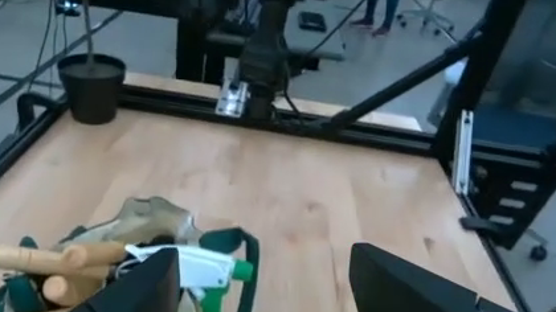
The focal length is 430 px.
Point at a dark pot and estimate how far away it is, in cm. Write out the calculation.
Location: (93, 86)
Endpoints: (65, 89), (119, 89)
Apparent span = 119 - 65 = 54 px
Real span: about 9.4 cm
Distance = focal length * real span / apparent span = 430 * 9.4 / 54 = 74.9 cm
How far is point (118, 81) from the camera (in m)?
0.770
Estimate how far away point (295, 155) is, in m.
0.790
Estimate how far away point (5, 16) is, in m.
4.032
